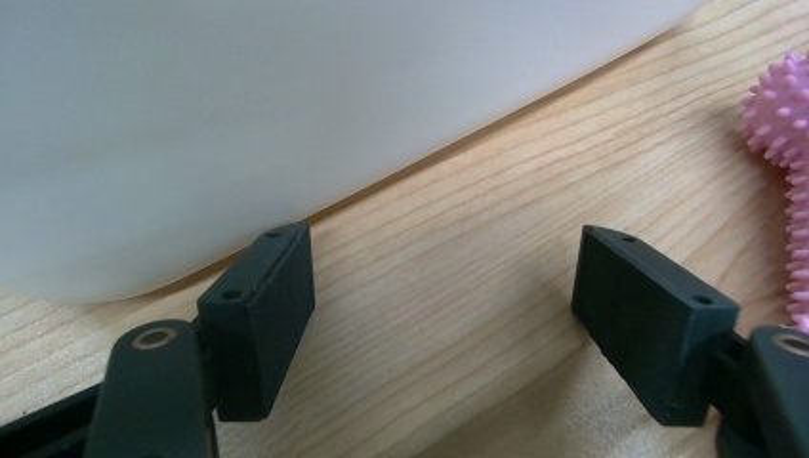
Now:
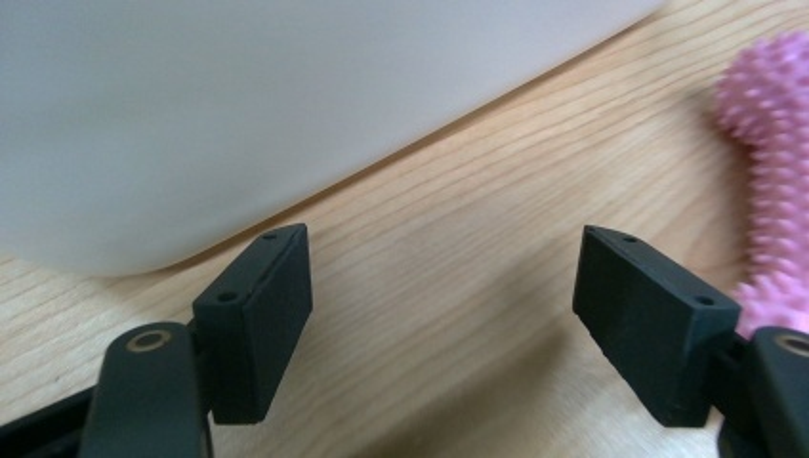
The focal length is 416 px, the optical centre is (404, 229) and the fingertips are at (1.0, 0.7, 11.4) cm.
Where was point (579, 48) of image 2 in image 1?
[592, 65]
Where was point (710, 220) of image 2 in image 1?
[740, 249]
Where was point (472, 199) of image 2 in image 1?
[476, 223]
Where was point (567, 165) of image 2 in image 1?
[580, 187]
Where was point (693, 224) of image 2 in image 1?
[720, 253]
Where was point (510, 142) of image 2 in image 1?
[518, 163]
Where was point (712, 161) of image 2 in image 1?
[740, 184]
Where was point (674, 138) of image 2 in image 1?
[697, 159]
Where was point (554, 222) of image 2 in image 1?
[565, 249]
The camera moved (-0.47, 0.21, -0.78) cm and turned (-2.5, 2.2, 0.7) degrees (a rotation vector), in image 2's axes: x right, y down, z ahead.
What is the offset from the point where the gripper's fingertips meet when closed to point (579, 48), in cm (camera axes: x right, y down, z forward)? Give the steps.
Same point in image 1: (592, 65)
Lens distortion: small
Corrected for the turn = (592, 65) rotated by (2.5, -2.2, -0.7) degrees = (574, 44)
Parallax in x = 574 - 579 = -5 px, too small to triangulate
Estimated depth ≈ 13.9 cm
Right of the camera = (x - centre x) * depth / focal length = (579 - 404) * 13.9 / 416 = 5.8 cm
Down from the camera = (y - centre y) * depth / focal length = (48 - 229) * 13.9 / 416 = -6.0 cm
From the fingertips = (right, down, depth) - fingertips = (5.8, -6.0, 13.9) - (1.0, 0.7, 11.4) = (4.8, -6.7, 2.5) cm
Between the fingers? no
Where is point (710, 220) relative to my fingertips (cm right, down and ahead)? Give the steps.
Same point in image 1: (740, 249)
Lens distortion: small
Corrected for the turn = (740, 249) rotated by (2.5, -2.2, -0.7) degrees = (714, 227)
Parallax in y = 227 - 220 = 7 px, too small to triangulate
Estimated depth ≈ 12.6 cm
Right of the camera = (x - centre x) * depth / focal length = (710 - 404) * 12.6 / 416 = 9.3 cm
Down from the camera = (y - centre y) * depth / focal length = (220 - 229) * 12.6 / 416 = -0.3 cm
From the fingertips = (right, down, depth) - fingertips = (9.3, -0.3, 12.6) - (1.0, 0.7, 11.4) = (8.3, -1.0, 1.2) cm
Between the fingers? no
